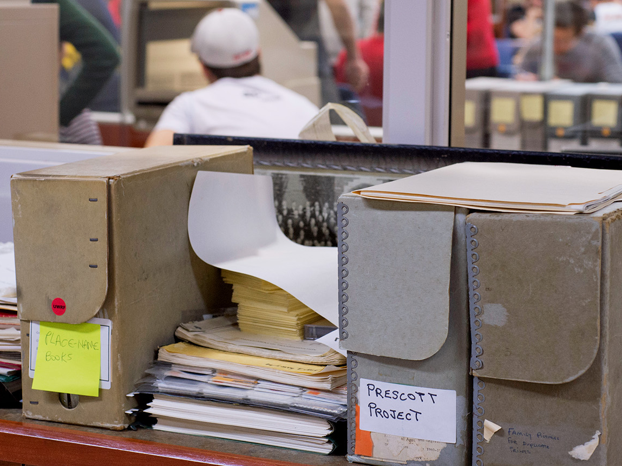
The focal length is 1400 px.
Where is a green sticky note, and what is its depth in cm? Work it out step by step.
Pixel: (68, 359)
Opposite edges: (68, 323), (68, 393)
Apparent span = 393 - 323 = 70 px
True span: about 7.3 cm
Distance from the camera = focal length * true span / apparent span = 1400 * 7.3 / 70 = 146.0 cm
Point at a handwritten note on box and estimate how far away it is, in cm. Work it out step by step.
Pixel: (407, 411)
Opposite edges: (358, 401), (454, 421)
Apparent span = sqrt((454 - 358)^2 + (421 - 401)^2) = 98 px
True span: about 9.5 cm
Distance from the camera = focal length * true span / apparent span = 1400 * 9.5 / 98 = 135.7 cm
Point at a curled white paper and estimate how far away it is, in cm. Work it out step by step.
Pixel: (258, 240)
Opposite edges: (193, 188), (338, 304)
Apparent span = sqrt((338 - 193)^2 + (304 - 188)^2) = 186 px
True span: about 21.1 cm
Distance from the camera = focal length * true span / apparent span = 1400 * 21.1 / 186 = 158.8 cm
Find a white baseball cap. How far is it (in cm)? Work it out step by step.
Pixel: (226, 39)
Opposite edges: (191, 44), (259, 34)
Apparent span = sqrt((259 - 191)^2 + (44 - 34)^2) = 69 px
True span: about 16.3 cm
Distance from the camera = focal length * true span / apparent span = 1400 * 16.3 / 69 = 330.7 cm
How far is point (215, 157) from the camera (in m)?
1.59
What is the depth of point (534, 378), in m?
1.28
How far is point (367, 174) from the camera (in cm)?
171.7
